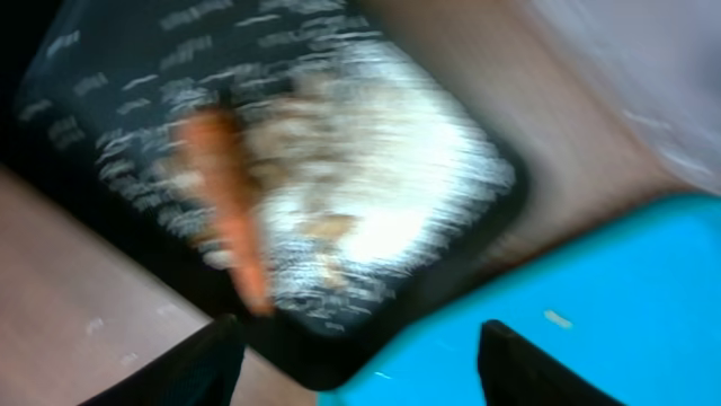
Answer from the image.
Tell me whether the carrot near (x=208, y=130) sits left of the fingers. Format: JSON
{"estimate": true}
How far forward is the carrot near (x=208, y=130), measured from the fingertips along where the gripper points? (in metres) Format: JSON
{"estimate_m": 0.109}
